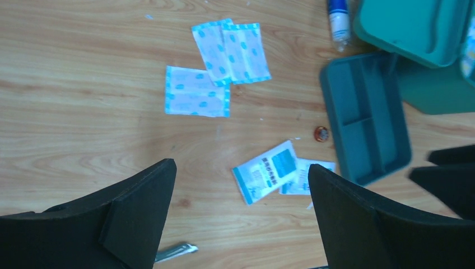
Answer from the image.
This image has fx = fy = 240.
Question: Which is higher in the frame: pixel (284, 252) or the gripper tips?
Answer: The gripper tips are higher in the frame.

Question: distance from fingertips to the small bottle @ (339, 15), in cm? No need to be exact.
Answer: Around 37 centimeters to the small bottle @ (339, 15).

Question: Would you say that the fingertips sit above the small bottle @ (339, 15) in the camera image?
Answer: No.

